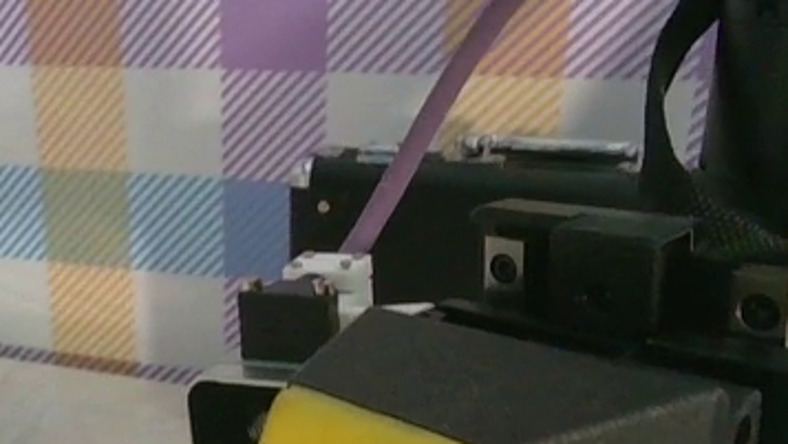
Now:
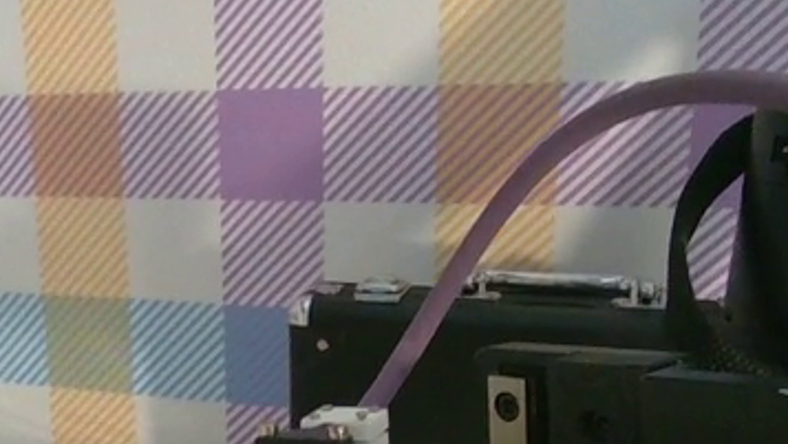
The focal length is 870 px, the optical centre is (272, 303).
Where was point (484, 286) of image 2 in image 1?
[488, 150]
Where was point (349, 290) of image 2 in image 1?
[351, 153]
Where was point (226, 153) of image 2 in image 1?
[227, 20]
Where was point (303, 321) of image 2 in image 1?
[304, 183]
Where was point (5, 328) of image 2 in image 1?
[2, 201]
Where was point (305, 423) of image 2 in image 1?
moved
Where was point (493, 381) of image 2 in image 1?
moved
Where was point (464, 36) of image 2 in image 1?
out of view
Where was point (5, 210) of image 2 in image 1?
[0, 80]
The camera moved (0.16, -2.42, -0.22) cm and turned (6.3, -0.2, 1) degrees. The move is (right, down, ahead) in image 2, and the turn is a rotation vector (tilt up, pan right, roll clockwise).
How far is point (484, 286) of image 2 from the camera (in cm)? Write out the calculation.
Match in image 1: (488, 150)
Lens distortion: small
Corrected for the turn = (488, 150) rotated by (-6.3, 0.2, -1) degrees = (486, 243)
Shift in y = 243 − 286 = -43 px
Pixels from centre = 243 − 303 = -60 px
Depth = (focal length × move down − pixels from centre × move ahead) / shift = (870 × (-2.42) − (-60) × (-0.22)) / (-43) = (-2105.4 − 13.2) / (-43) = -2118.6 / (-43) = 49.3 cm
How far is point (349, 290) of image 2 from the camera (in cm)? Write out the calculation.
Match in image 1: (351, 153)
Lens distortion: small
Corrected for the turn = (351, 153) rotated by (-6.3, 0.2, -1) degrees = (351, 249)
Shift in y = 249 − 290 = -41 px
Pixels from centre = 249 − 303 = -54 px
Depth = (focal length × move down − pixels from centre × move ahead) / shift = (870 × (-2.42) − (-54) × (-0.22)) / (-41) = (-2105.4 − 11.88) / (-41) = -2117.28 / (-41) = 51.6 cm
